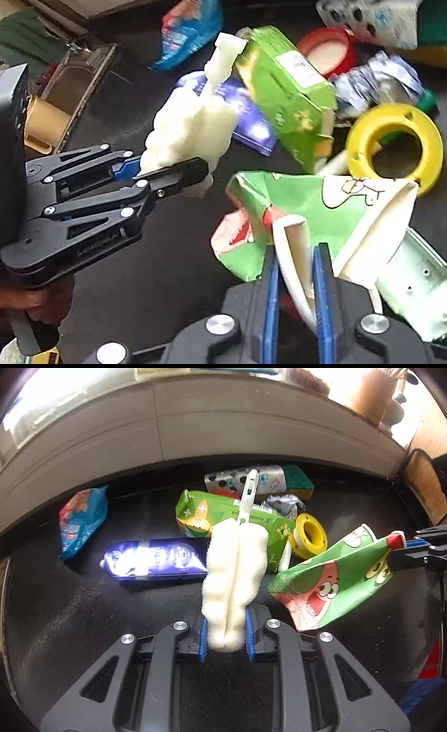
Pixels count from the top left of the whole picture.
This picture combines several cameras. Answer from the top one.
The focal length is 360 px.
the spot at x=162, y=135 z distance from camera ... 22 cm
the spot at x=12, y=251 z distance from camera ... 16 cm
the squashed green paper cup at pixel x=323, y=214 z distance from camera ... 14 cm
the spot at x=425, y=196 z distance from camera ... 18 cm
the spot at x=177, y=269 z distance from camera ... 30 cm
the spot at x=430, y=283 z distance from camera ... 14 cm
